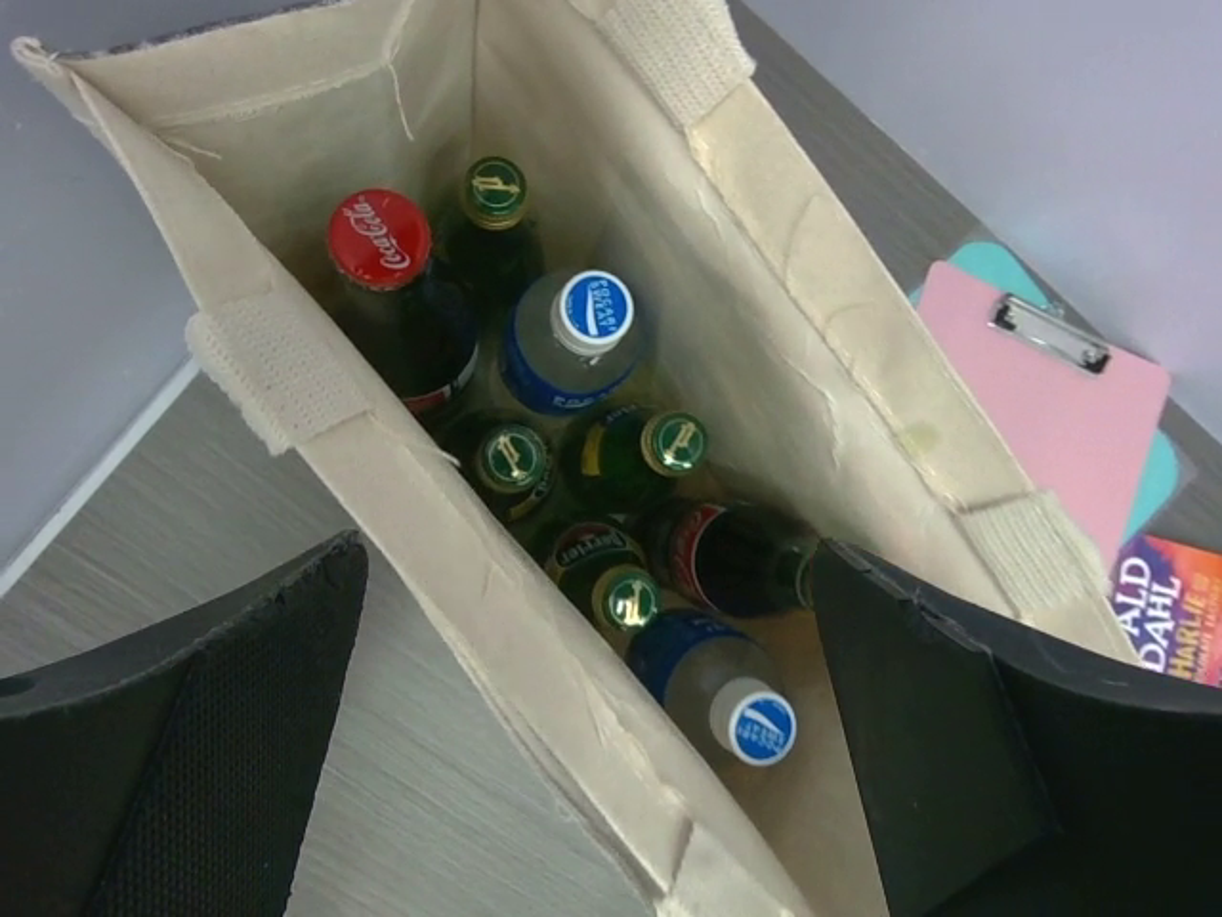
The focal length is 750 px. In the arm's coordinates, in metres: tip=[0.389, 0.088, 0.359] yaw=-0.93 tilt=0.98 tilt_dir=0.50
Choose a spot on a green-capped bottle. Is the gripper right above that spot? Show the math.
Green-capped bottle: at (625, 457)
Going straight down, the gripper lands at: (492, 537)
Error right in the picture ≈ 0.055 m
Error up in the picture ≈ 0.040 m
Picture right, in the arm's axes = (cos(yaw), sin(yaw)) = (cos(-0.93), sin(-0.93)) = (0.598, -0.802)
Picture up, in the arm's axes = (-sin(yaw), cos(yaw)) = (0.802, 0.598)
Move = error right · picture right + error up · picture up = 0.055 · (0.598, -0.802) + 0.040 · (0.802, 0.598) = (0.065, -0.020) m
New position = tip + move = (0.389, 0.088) + (0.065, -0.020) = (0.454, 0.068) m
Distance to move = √(0.065² + (-0.020)²) = 0.068 m
Lined up (within 0.02 m)? 0.068 ≥ 0.02, so no
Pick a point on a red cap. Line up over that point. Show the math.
Red cap: at (379, 239)
Going straight down, the gripper lands at: (492, 537)
Error right in the picture ≈ -0.049 m
Error up in the picture ≈ 0.084 m
Picture right, in the arm's axes = (cos(yaw), sin(yaw)) = (cos(-0.93), sin(-0.93)) = (0.598, -0.802)
Picture up, in the arm's axes = (-sin(yaw), cos(yaw)) = (0.802, 0.598)
Move = error right · picture right + error up · picture up = -0.049 · (0.598, -0.802) + 0.084 · (0.802, 0.598) = (0.038, 0.090) m
New position = tip + move = (0.389, 0.088) + (0.038, 0.090) = (0.427, 0.178) m
Distance to move = √(0.038² + 0.090²) = 0.098 m
Lined up to begin with (within 0.02 m)? 0.098 ≥ 0.02, so no
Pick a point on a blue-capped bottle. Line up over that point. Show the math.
Blue-capped bottle: at (569, 352)
Going straight down, the gripper lands at: (492, 537)
Error right in the picture ≈ 0.020 m
Error up in the picture ≈ 0.079 m
Picture right, in the arm's axes = (cos(yaw), sin(yaw)) = (cos(-0.93), sin(-0.93)) = (0.598, -0.802)
Picture up, in the arm's axes = (-sin(yaw), cos(yaw)) = (0.802, 0.598)
Move = error right · picture right + error up · picture up = 0.020 · (0.598, -0.802) + 0.079 · (0.802, 0.598) = (0.075, 0.031) m
New position = tip + move = (0.389, 0.088) + (0.075, 0.031) = (0.464, 0.119) m
Distance to move = √(0.075² + 0.031²) = 0.081 m
Lined up to begin with (within 0.02 m)? 0.081 ≥ 0.02, so no
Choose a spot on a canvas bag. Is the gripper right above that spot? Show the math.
Canvas bag: at (625, 104)
Going straight down, the gripper lands at: (492, 537)
Error right in the picture ≈ 0.021 m
Error up in the picture ≈ 0.134 m
Picture right, in the arm's axes = (cos(yaw), sin(yaw)) = (cos(-0.93), sin(-0.93)) = (0.598, -0.802)
Picture up, in the arm's axes = (-sin(yaw), cos(yaw)) = (0.802, 0.598)
Move = error right · picture right + error up · picture up = 0.021 · (0.598, -0.802) + 0.134 · (0.802, 0.598) = (0.120, 0.063) m
New position = tip + move = (0.389, 0.088) + (0.120, 0.063) = (0.509, 0.151) m
Distance to move = √(0.120² + 0.063²) = 0.136 m
Lined up (within 0.02 m)? 0.136 ≥ 0.02, so no
